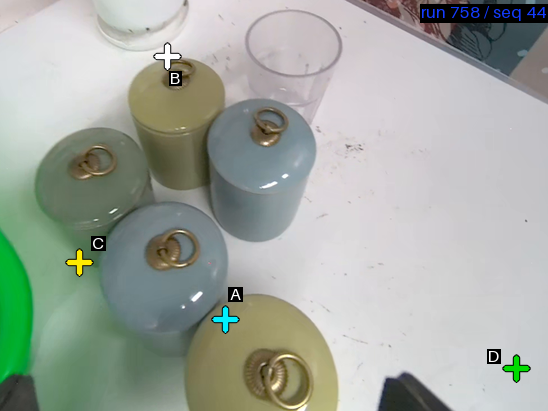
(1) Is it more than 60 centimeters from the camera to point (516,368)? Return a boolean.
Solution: False
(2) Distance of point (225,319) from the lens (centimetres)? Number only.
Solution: 21.3
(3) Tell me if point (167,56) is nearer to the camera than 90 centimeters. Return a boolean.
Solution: True
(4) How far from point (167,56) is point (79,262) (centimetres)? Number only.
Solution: 25.2
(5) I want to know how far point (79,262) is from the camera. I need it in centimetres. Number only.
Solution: 30.5
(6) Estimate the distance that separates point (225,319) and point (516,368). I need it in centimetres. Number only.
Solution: 23.0
